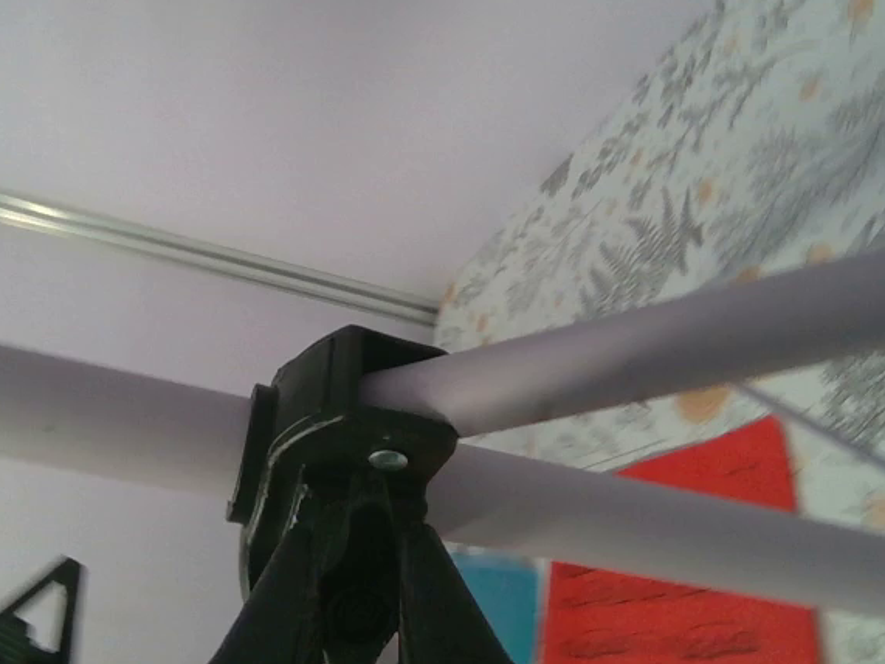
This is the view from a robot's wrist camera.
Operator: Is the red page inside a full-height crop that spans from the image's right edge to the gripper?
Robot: yes
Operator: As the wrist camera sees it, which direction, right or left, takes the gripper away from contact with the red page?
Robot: left
